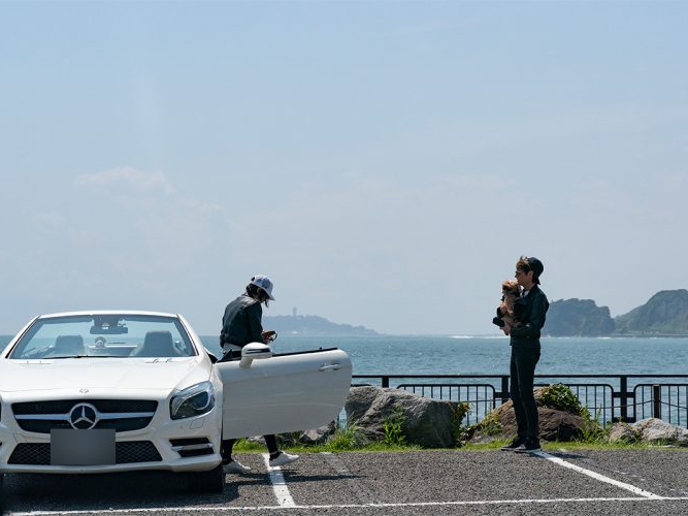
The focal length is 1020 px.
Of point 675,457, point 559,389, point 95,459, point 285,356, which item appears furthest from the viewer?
point 559,389

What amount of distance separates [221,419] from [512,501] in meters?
2.37

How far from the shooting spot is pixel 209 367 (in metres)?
8.62

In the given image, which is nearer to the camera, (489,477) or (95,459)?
(95,459)

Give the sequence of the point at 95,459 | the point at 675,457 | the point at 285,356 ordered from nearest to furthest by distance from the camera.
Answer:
1. the point at 95,459
2. the point at 285,356
3. the point at 675,457

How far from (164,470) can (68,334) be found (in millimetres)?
2100

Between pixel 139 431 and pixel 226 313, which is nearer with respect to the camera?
pixel 139 431

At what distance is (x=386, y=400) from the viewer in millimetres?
12627

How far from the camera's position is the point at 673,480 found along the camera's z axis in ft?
30.0

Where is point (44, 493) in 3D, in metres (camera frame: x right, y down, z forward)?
(-2.41, 1.90, 8.24)

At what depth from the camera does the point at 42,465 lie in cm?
748

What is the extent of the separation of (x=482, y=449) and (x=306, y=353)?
3332 mm

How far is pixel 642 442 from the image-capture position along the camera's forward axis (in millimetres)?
13089

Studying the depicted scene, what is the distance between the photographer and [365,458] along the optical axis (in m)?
10.6

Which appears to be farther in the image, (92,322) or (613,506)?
(92,322)

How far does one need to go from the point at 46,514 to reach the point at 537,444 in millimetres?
5639

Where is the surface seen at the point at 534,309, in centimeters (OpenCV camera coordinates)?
(202, 54, 1074)

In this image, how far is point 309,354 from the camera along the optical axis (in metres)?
9.29

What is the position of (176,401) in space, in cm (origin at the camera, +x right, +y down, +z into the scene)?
(-126, 109, 771)

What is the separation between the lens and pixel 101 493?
27.0 ft

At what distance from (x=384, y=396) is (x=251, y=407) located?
3.99m

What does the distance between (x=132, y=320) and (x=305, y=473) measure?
2.16 m

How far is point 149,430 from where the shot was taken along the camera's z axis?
7.55 metres
